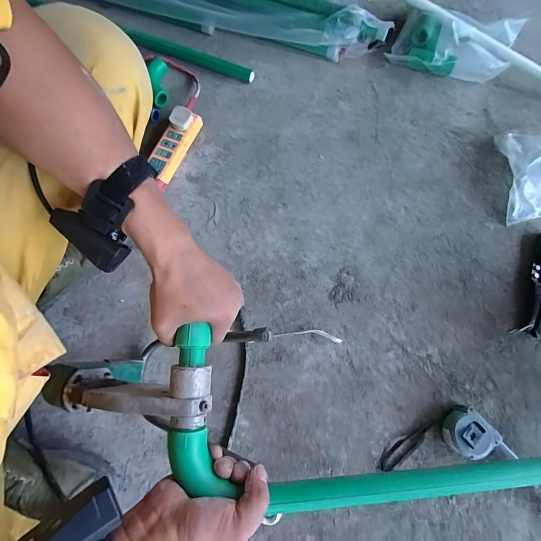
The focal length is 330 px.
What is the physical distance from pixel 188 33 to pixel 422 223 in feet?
2.166

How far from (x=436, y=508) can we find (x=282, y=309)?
1.195 ft

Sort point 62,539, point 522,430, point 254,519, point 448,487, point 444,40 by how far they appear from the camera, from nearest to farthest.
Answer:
point 62,539
point 254,519
point 448,487
point 522,430
point 444,40

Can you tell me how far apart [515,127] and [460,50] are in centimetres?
18.4

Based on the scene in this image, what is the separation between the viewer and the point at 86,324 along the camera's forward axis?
22.29 inches

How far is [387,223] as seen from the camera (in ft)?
1.962

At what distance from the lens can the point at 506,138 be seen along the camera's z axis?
598mm

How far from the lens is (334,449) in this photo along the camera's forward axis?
1.622ft

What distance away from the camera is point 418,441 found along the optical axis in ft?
1.642

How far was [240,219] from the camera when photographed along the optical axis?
61.2 centimetres

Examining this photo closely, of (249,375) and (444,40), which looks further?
(444,40)

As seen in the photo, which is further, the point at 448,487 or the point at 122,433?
the point at 122,433

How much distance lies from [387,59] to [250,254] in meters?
0.503

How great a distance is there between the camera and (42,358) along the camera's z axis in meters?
0.299

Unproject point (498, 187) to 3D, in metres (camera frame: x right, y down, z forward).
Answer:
(0.424, -0.156, 0.601)

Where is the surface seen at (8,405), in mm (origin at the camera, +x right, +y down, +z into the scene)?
(-170, 87, 218)

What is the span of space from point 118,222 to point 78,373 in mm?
217

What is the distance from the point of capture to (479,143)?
0.626 meters

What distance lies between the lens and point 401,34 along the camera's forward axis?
2.165 feet

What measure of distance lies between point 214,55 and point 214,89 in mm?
92

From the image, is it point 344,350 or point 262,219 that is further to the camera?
point 262,219

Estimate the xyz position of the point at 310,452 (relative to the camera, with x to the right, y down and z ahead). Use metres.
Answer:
(0.060, 0.271, 0.497)

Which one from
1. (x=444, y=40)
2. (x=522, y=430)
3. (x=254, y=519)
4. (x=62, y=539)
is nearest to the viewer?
(x=62, y=539)
